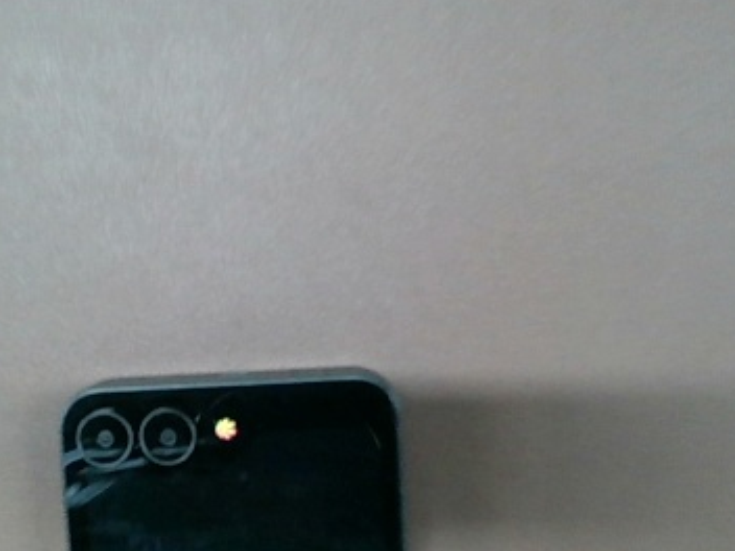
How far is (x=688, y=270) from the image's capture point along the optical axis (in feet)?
0.61

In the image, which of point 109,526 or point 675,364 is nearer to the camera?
point 109,526

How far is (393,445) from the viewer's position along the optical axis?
0.565ft

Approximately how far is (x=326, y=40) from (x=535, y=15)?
4.6 cm

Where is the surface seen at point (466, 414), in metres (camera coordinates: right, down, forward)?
(0.022, 0.031, 0.184)

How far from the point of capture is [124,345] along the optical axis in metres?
0.18

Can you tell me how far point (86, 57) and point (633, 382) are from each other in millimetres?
143

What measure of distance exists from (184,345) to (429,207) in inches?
2.48

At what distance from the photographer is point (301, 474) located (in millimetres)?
170

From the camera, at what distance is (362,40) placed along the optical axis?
0.599 ft

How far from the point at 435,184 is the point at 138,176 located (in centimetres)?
6.6

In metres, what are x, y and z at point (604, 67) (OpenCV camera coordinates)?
(0.052, -0.046, 0.186)

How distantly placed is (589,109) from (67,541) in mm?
148

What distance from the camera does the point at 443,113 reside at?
18.4 cm

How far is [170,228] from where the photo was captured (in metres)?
0.18

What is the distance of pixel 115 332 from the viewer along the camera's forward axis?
17.9 centimetres

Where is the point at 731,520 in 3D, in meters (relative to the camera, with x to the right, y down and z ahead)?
(0.083, 0.056, 0.187)

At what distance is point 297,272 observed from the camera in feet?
0.59

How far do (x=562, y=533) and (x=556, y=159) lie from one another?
0.08 metres
